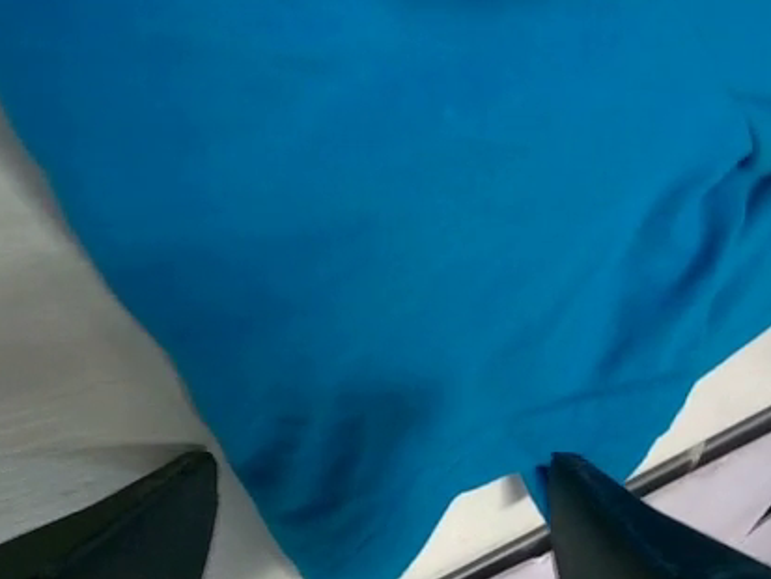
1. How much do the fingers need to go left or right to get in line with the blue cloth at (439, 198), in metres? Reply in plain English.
Relative to the jaws, the side-to-side position of the blue cloth at (439, 198) is 0.012 metres to the right.
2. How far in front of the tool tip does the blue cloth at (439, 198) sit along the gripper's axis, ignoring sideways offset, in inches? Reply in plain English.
The axial distance from the jaws to the blue cloth at (439, 198) is 1.3 inches.
